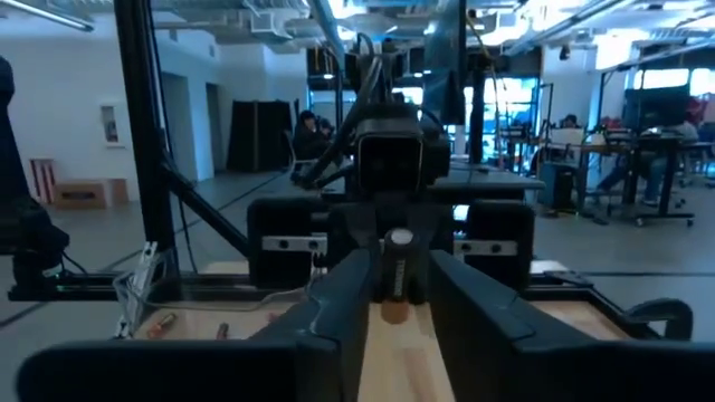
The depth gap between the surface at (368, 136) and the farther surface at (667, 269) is 2.52 m.
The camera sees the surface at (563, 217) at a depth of 4.31 m.
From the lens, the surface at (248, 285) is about 0.65 m away.
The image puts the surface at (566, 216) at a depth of 4.37 m.
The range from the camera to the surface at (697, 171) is 4.61 m.
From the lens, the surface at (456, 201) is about 0.92 m away.
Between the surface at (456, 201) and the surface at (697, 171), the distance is 5.51 m.
